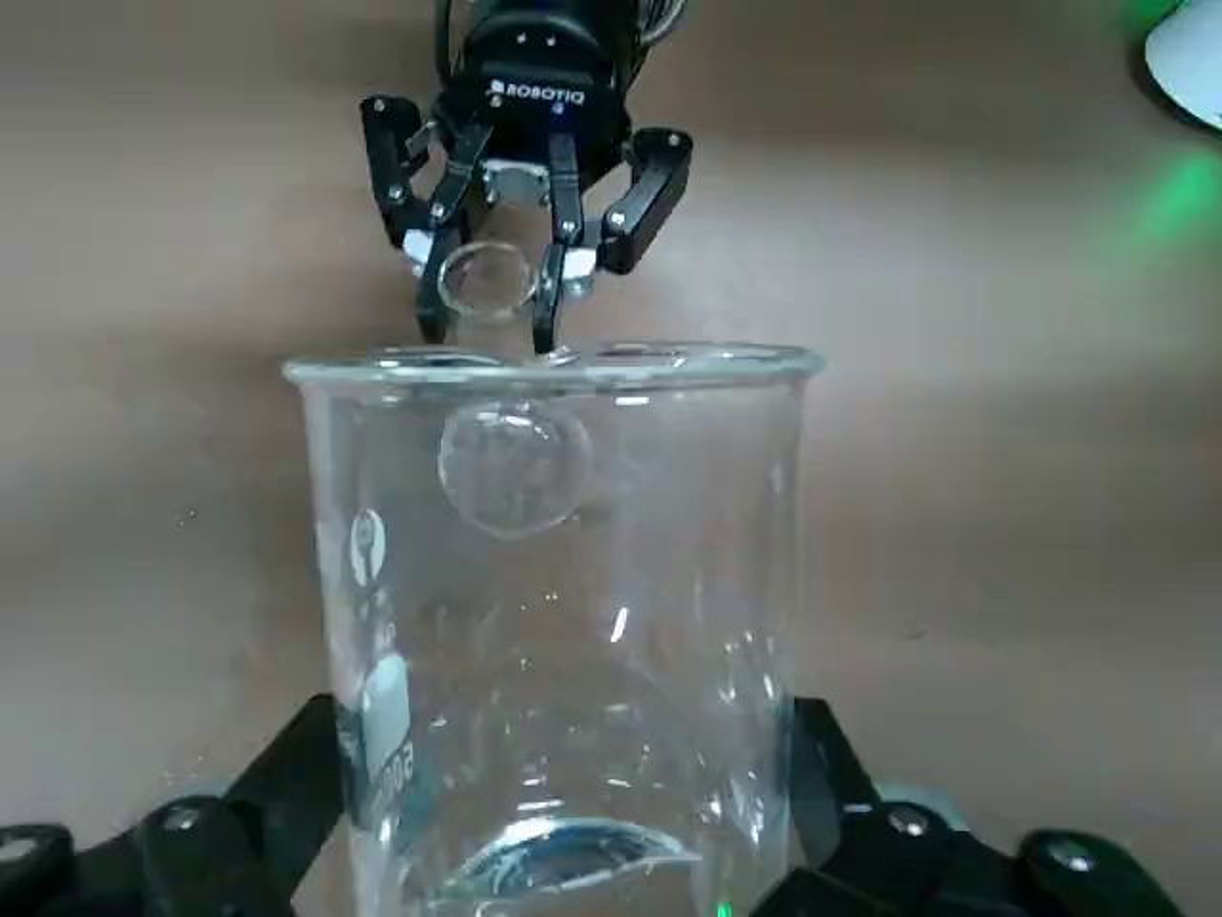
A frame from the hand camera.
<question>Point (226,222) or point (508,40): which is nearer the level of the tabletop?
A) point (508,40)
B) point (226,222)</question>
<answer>B</answer>
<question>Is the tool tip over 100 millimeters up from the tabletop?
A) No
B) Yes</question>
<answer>B</answer>
